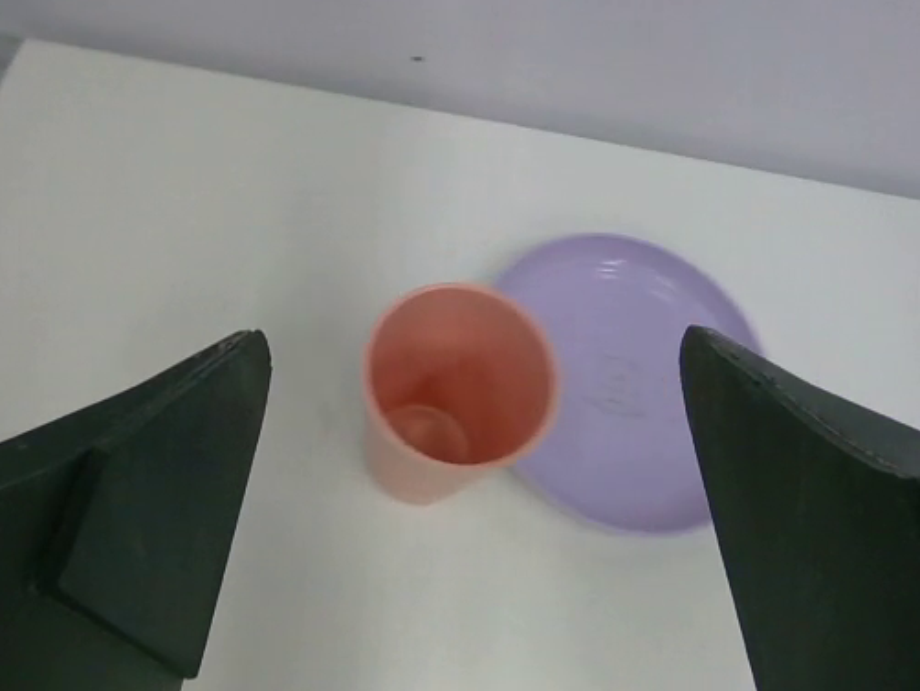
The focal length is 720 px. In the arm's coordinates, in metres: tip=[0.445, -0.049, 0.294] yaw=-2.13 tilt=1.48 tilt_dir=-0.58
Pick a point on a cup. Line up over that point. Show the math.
Cup: at (460, 365)
Where the gripper would land: (363, 586)
Gap right in the image ≈ 0.038 m
Gap up in the image ≈ 0.100 m
Image right, in the arm's axes = (cos(yaw), sin(yaw)) = (cos(-2.13), sin(-2.13)) = (-0.531, -0.848)
Image up, in the arm's axes = (-sin(yaw), cos(yaw)) = (0.848, -0.531)
Move = gap right × image right + gap up × image up = 0.038 × (-0.531, -0.848) + 0.100 × (0.848, -0.531) = (0.065, -0.085) m
Target = tip + move = (0.445, -0.049) + (0.065, -0.085) = (0.510, -0.134) m
Distance to move = √(0.065² + (-0.085)²) = 0.107 m
Lined up before moving (within 0.02 m)? 0.107 ≥ 0.02, so no
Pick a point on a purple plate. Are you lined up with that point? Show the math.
Purple plate: at (614, 301)
Where the gripper would land: (363, 586)
Gap right in the image ≈ 0.155 m
Gap up in the image ≈ 0.186 m
Image right, in the arm's axes = (cos(yaw), sin(yaw)) = (cos(-2.13), sin(-2.13)) = (-0.531, -0.848)
Image up, in the arm's axes = (-sin(yaw), cos(yaw)) = (0.848, -0.531)
Move = gap right × image right + gap up × image up = 0.155 × (-0.531, -0.848) + 0.186 × (0.848, -0.531) = (0.075, -0.230) m
Target = tip + move = (0.445, -0.049) + (0.075, -0.230) = (0.520, -0.279) m
Distance to move = √(0.075² + (-0.230)²) = 0.242 m
Lined up (within 0.02 m)? 0.242 ≥ 0.02, so no
